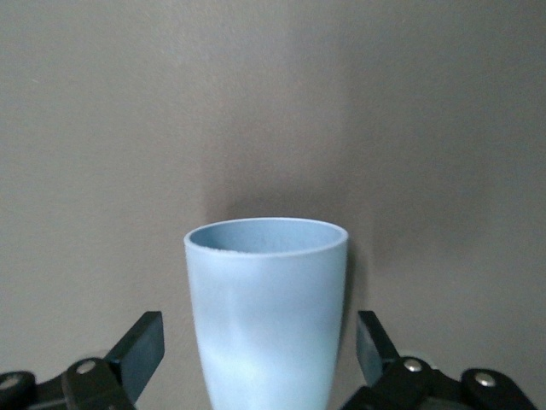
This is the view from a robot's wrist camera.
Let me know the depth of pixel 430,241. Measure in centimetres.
About 19.0 centimetres.

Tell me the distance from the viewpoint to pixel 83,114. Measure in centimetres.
About 20.6 centimetres.

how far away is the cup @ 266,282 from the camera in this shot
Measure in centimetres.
About 14.1 centimetres.

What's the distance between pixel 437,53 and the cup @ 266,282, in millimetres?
About 159 millimetres.

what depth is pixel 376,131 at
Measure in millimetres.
About 190 millimetres.

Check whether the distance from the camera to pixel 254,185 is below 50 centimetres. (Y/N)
Y.

